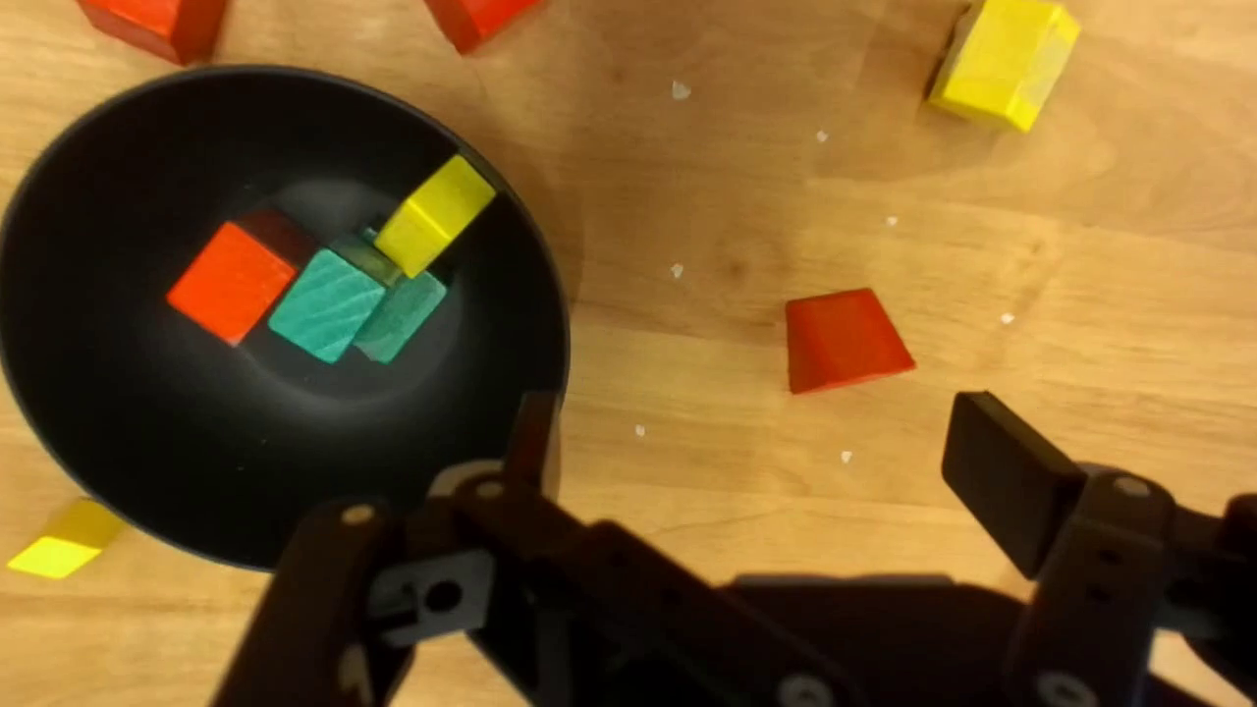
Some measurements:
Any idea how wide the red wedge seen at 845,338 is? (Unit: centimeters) ~4.6 centimeters
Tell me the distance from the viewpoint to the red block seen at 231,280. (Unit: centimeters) ~24.1 centimeters
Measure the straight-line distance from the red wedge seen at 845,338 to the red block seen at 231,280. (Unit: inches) ~9.2 inches
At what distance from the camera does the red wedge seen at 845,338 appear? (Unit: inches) ~11.9 inches
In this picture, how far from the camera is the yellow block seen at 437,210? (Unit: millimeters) ~227 millimeters
